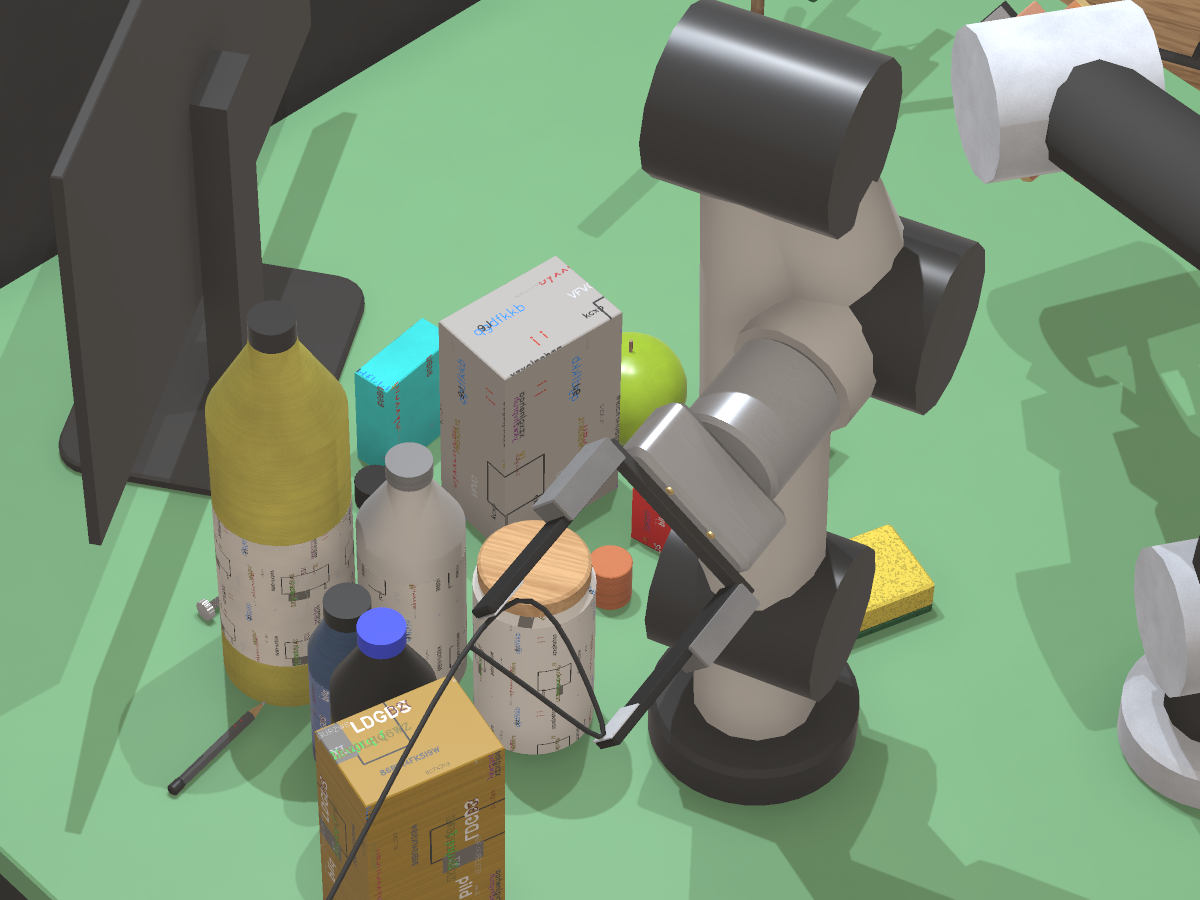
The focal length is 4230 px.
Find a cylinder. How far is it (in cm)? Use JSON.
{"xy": [612, 576], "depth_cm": 277.6}
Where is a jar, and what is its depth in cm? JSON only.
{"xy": [536, 641], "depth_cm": 262.6}
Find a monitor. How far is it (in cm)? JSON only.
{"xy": [175, 239], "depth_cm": 274.8}
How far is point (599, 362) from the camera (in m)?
2.769
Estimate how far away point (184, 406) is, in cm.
290.8
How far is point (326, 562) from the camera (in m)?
2.653
